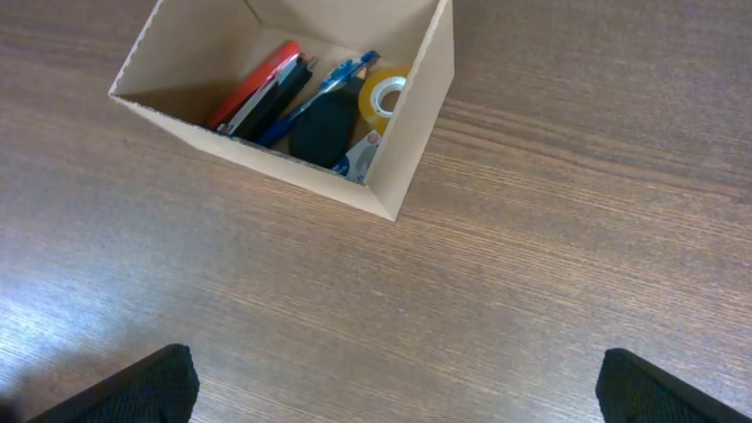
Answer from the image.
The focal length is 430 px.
Query: If the end effector should aim straight at the blue pen at 351,68, what in-plane move is needed?
Result: It needs 4 cm to the left and 3 cm up.
Query: Give the vertical distance between the gripper's pointing direction and the yellow tape roll at 385,82 in the hand-mounted camera view.
Result: Go 2 cm up.
Query: The yellow tape roll at 385,82 left of the gripper?
Result: Yep.
Query: Project the fingertip-to-blue pen at 351,68 vector onto the approach axis: how long is it?
Result: 30 cm.
